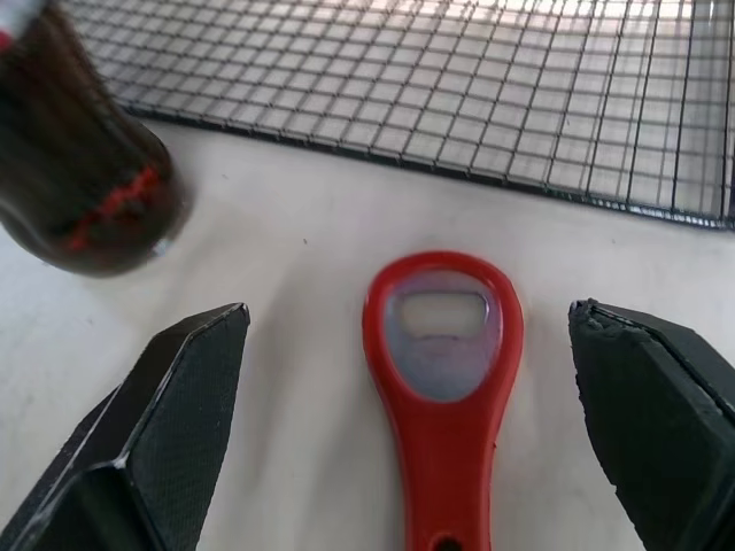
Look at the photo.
the spot at pixel column 363, row 472 z distance from camera - 105 millimetres
the opener located at column 445, row 366 range from camera - 113 millimetres
distance camera to the spot at pixel column 380, row 115 - 170 millimetres
the spot at pixel column 561, row 164 farther than the spot at pixel column 623, row 378 by - 74 millimetres
the spot at pixel column 162, row 349 depth estimate - 72 millimetres
closer to camera (the spot at pixel column 531, row 85 vs the spot at pixel column 381, row 464) - the spot at pixel column 381, row 464
spatial distance the spot at pixel column 561, row 164 to the opener located at column 445, row 366 - 84 millimetres
